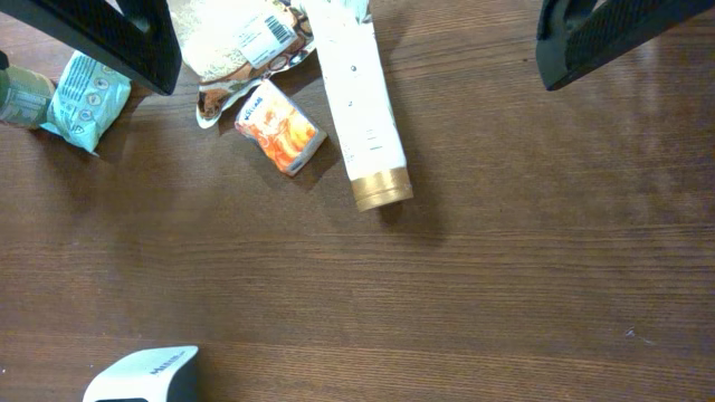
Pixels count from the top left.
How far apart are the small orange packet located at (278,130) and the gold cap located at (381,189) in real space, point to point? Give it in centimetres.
11.2 centimeters

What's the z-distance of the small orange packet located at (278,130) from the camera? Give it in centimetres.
32.4 centimeters

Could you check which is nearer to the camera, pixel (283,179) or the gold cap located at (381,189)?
the gold cap located at (381,189)

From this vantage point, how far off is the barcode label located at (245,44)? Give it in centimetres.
32.1 centimeters

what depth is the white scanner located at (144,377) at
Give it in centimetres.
31.6 centimeters

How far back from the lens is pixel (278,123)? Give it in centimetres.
32.4 centimeters

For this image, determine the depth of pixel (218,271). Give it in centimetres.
36.7 centimeters

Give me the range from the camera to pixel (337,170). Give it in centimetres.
34.0 centimeters

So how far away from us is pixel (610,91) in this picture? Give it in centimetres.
28.9 centimeters

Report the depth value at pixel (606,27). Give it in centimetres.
6.9 centimeters

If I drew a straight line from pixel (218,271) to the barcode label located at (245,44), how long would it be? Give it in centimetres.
22.0 centimeters

